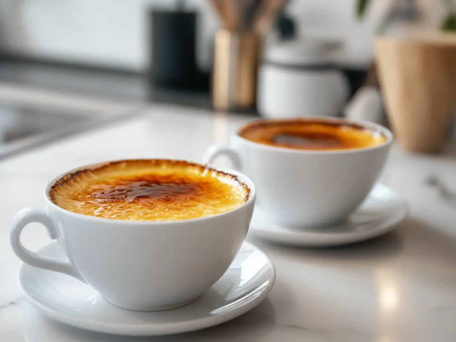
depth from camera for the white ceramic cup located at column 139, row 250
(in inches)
Roughly 22.2 in from the viewpoint.
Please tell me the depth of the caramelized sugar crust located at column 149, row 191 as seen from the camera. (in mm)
The depth is 639 mm.
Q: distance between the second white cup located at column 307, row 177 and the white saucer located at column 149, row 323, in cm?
~19.1 cm
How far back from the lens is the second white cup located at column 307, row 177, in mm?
The camera is 704 mm from the second white cup located at column 307, row 177.
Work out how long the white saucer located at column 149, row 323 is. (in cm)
I'd say 15.1 cm.
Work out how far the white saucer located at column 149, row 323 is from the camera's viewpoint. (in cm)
Its depth is about 57.4 cm.
